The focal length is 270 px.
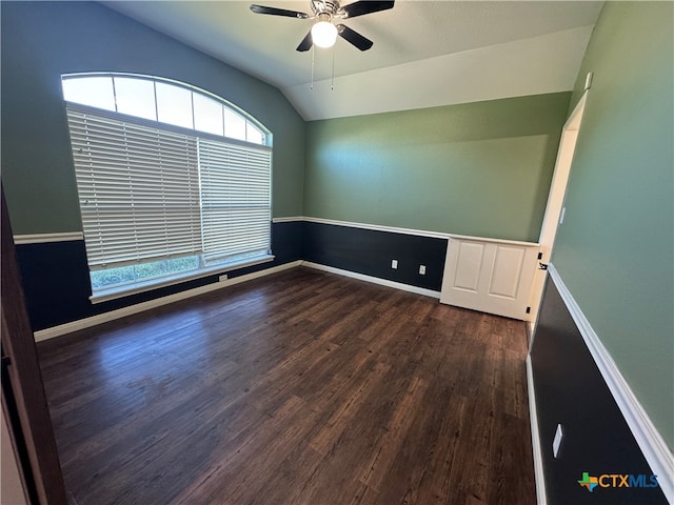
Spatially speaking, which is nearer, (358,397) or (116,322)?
(358,397)

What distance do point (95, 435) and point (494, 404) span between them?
8.16 ft

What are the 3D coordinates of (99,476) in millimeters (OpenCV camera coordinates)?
(-1150, 1083, 1312)

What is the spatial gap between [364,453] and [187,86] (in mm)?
3796

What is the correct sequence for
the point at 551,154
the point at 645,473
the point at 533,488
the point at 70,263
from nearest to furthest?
the point at 645,473 → the point at 533,488 → the point at 70,263 → the point at 551,154

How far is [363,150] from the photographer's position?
13.8ft

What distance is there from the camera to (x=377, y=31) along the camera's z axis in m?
2.52

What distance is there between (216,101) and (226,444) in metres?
3.58

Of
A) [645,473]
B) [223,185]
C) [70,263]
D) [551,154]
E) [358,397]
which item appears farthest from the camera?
[223,185]

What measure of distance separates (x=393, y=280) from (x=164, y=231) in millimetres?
3117

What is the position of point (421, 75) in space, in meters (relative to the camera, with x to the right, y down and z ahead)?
(0.99, -2.08, 3.17)

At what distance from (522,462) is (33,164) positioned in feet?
12.9

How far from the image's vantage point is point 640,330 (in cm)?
72

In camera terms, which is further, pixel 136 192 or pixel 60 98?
pixel 136 192

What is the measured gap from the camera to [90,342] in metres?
2.36

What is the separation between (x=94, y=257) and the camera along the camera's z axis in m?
2.57

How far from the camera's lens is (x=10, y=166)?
2037 millimetres

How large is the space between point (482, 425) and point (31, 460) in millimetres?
2062

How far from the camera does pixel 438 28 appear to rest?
243 cm

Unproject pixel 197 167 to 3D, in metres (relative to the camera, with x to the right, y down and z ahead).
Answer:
(-1.68, -1.02, 3.26)

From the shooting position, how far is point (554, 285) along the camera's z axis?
5.95 feet

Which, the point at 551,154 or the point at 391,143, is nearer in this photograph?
the point at 551,154

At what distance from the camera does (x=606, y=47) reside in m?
1.68
